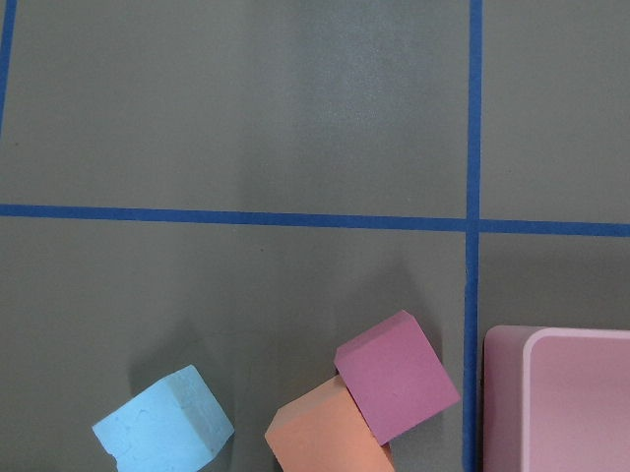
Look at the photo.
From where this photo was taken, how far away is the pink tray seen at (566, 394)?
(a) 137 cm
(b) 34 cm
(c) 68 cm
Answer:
b
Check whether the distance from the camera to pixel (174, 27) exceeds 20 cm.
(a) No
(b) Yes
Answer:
b
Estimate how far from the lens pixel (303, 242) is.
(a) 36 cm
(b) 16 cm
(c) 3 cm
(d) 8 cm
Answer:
a
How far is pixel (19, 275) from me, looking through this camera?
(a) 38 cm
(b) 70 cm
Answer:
a
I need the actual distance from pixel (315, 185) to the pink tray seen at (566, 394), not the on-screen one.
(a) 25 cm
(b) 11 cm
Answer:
a
